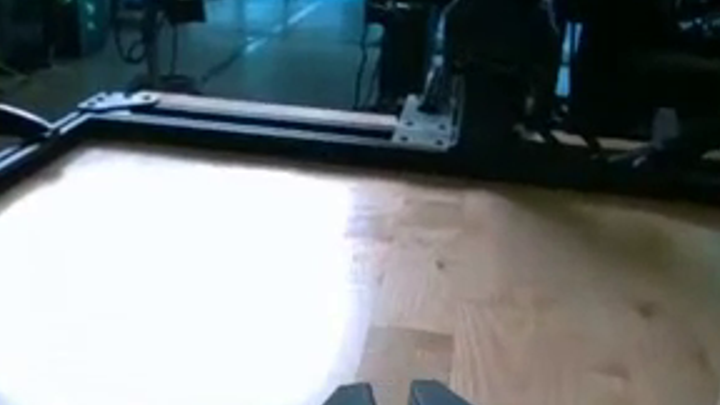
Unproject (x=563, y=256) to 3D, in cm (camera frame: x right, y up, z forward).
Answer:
(14.1, -3.9, 57.2)

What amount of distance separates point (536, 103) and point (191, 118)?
317 mm

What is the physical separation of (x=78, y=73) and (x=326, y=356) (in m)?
3.572

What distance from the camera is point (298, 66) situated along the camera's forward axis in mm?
3711

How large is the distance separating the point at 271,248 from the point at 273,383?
0.166m

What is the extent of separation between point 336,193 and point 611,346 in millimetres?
275

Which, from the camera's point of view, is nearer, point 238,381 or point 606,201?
point 238,381

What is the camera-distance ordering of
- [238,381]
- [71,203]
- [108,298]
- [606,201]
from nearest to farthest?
[238,381], [108,298], [71,203], [606,201]

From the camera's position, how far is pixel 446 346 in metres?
0.442

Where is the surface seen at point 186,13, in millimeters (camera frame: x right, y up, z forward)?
(-730, 781, 3446)

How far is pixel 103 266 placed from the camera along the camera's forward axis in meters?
0.505

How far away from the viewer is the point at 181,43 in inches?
156.01

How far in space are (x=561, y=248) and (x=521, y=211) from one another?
0.242ft

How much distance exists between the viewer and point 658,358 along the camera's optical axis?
1.469 ft

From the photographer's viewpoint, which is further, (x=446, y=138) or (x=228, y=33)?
(x=228, y=33)

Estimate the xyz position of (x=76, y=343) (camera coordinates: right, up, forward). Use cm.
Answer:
(-15.0, -7.5, 41.5)

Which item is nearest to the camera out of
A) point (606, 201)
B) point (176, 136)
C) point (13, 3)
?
point (606, 201)

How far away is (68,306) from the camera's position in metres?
0.453

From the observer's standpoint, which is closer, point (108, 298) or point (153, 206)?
point (108, 298)

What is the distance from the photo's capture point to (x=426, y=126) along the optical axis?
0.772 m

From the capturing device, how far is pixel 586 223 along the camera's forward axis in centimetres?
63.9

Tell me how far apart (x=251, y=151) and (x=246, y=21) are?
3721 millimetres

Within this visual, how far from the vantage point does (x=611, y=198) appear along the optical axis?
69.5cm
